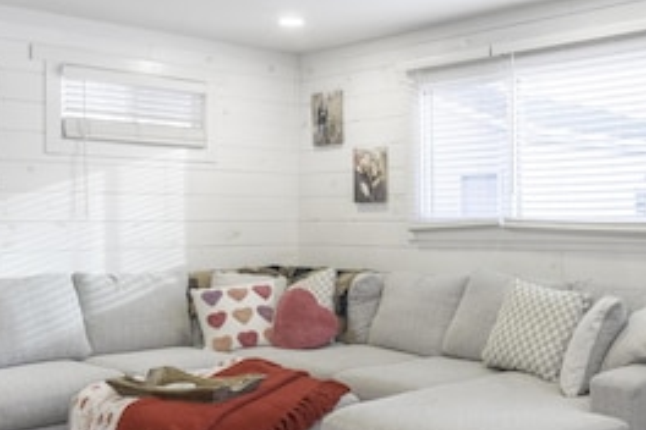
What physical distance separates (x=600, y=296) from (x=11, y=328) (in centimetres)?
286

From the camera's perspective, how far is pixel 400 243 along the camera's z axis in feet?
17.7

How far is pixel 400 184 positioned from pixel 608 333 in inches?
87.6

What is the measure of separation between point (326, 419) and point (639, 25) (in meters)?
2.32

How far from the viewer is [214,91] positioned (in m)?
5.78

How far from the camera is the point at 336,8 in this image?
4803 mm

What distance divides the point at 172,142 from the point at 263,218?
31.5 inches

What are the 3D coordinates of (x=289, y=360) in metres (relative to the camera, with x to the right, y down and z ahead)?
(-0.15, 0.73, 4.51)

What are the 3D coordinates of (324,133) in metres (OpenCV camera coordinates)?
(0.03, -0.54, 5.94)

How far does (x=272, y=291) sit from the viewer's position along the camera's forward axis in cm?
519

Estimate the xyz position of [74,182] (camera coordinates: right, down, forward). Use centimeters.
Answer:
(-134, -18, 526)

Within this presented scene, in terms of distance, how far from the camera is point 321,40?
5.66 meters

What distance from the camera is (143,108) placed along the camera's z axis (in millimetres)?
5513

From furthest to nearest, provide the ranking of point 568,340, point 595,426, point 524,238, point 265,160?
point 265,160, point 524,238, point 568,340, point 595,426

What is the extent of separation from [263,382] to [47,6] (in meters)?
2.53

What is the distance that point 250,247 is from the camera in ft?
19.5

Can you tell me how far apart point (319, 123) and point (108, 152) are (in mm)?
1355

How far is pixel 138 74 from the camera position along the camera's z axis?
549 cm

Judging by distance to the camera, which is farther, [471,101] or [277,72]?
[277,72]

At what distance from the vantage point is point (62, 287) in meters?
4.90

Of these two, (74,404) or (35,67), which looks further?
(35,67)

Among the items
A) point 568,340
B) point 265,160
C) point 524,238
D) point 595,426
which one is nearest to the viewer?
point 595,426

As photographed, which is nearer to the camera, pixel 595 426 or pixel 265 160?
pixel 595 426
